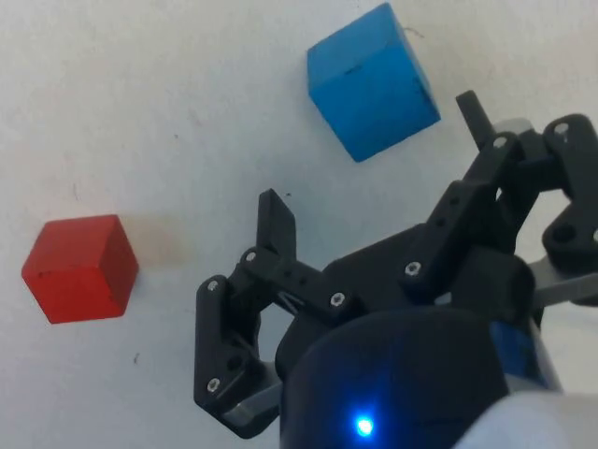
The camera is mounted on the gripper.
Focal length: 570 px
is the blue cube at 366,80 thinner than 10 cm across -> yes
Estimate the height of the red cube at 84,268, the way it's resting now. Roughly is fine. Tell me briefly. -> It's 5 cm tall.
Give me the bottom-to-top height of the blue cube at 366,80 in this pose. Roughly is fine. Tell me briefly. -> Its top is 5 cm up.
